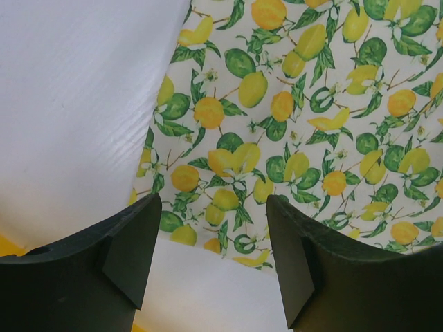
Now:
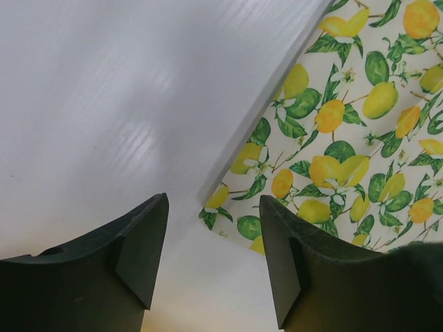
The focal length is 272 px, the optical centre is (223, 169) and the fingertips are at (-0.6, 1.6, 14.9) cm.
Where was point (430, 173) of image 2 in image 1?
[330, 148]
